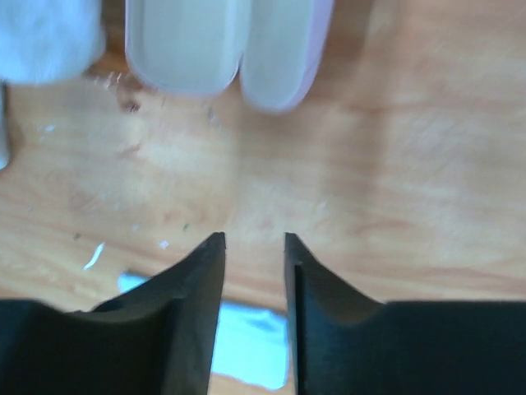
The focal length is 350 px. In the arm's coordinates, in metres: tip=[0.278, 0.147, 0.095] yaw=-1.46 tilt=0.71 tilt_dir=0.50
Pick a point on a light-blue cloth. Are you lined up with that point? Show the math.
Light-blue cloth: pixel (250, 349)
Spot straight below the gripper: (297, 201)
Gap right in the picture ~ -0.034 m
Gap up in the picture ~ -0.115 m
Picture right, in the arm's axes = (cos(yaw), sin(yaw)) = (cos(-1.46), sin(-1.46)) = (0.111, -0.994)
Picture up, in the arm's axes = (-sin(yaw), cos(yaw)) = (0.994, 0.111)
Move = gap right * picture right + gap up * picture up = -0.034 * (0.111, -0.994) + (-0.115) * (0.994, 0.111) = (-0.118, 0.021) m
Target = tip + move = (0.278, 0.147) + (-0.118, 0.021) = (0.160, 0.168) m
Length of the move = sqrt((-0.118)**2 + 0.021**2) = 0.120 m
Lined up (within 0.02 m)? 0.120 >= 0.02, so no
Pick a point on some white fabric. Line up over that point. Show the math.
White fabric: pixel (18, 41)
Spot straight below the gripper: (297, 201)
Gap right in the picture ~ -0.120 m
Gap up in the picture ~ 0.087 m
Picture right, in the arm's axes = (cos(yaw), sin(yaw)) = (cos(-1.46), sin(-1.46)) = (0.111, -0.994)
Picture up, in the arm's axes = (-sin(yaw), cos(yaw)) = (0.994, 0.111)
Move = gap right * picture right + gap up * picture up = -0.120 * (0.111, -0.994) + 0.087 * (0.994, 0.111) = (0.073, 0.129) m
Target = tip + move = (0.278, 0.147) + (0.073, 0.129) = (0.351, 0.276) m
Length of the move = sqrt(0.073**2 + 0.129**2) = 0.148 m
Lined up before the move (within 0.02 m)? 0.148 >= 0.02, so no
